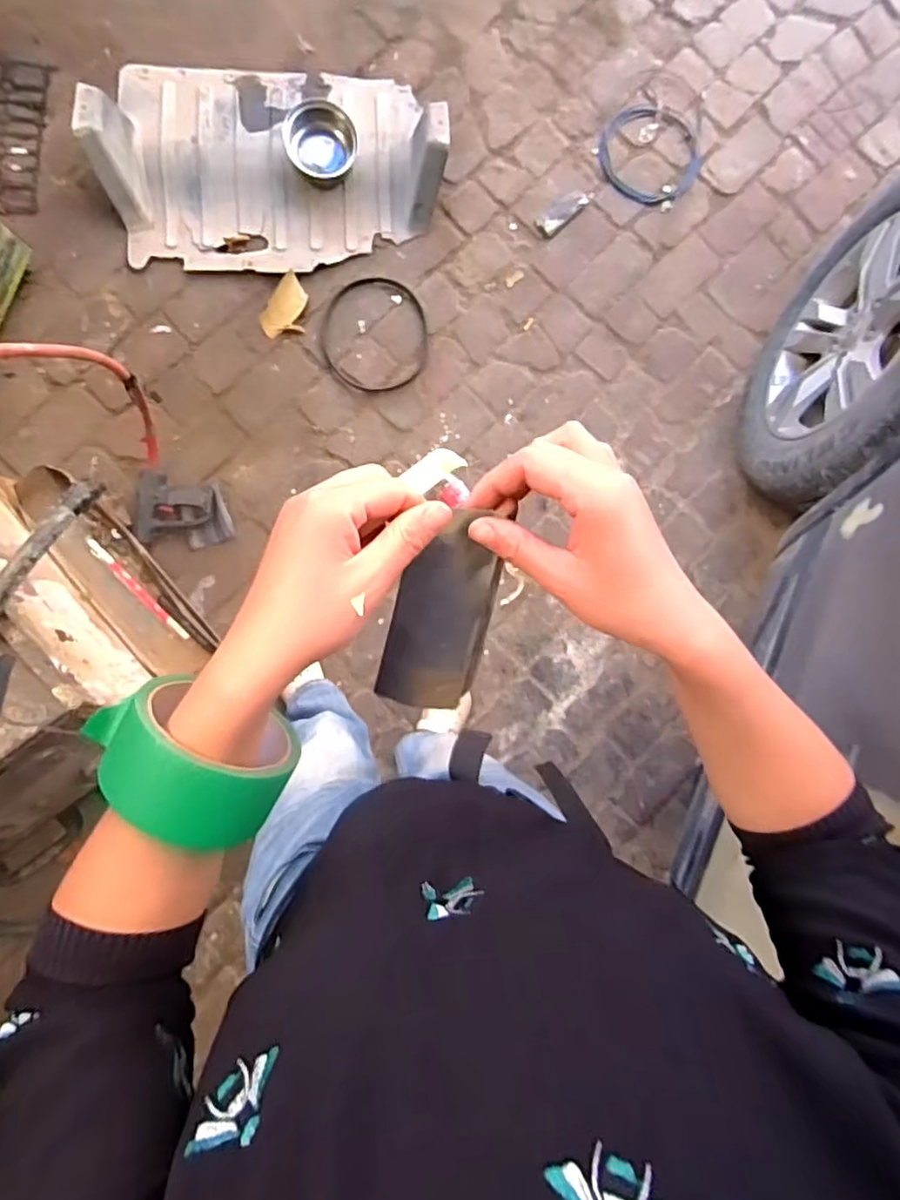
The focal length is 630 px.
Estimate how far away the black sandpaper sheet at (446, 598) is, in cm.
36.7
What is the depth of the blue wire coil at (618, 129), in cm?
157.3
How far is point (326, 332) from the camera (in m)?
1.477
